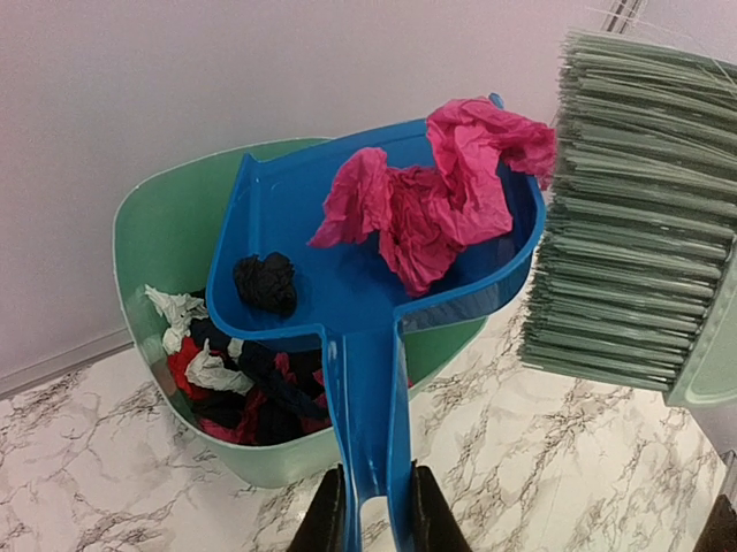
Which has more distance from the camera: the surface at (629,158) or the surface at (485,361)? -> The surface at (485,361).
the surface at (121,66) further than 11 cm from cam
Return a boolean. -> True
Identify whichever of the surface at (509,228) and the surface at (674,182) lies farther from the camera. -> The surface at (509,228).
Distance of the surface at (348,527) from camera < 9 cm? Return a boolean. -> True
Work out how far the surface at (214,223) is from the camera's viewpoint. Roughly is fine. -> 30 cm.
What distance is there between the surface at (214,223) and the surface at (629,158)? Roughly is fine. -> 29 cm.
